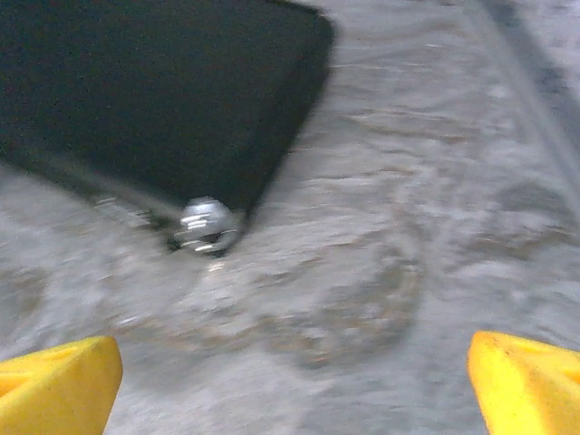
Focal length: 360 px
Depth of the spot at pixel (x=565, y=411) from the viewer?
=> approx. 63 mm
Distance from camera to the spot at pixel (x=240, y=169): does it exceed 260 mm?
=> no
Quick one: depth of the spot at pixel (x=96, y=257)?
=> approx. 242 mm
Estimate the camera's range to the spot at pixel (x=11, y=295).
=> approx. 228 mm
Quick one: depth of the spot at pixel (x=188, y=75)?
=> approx. 233 mm
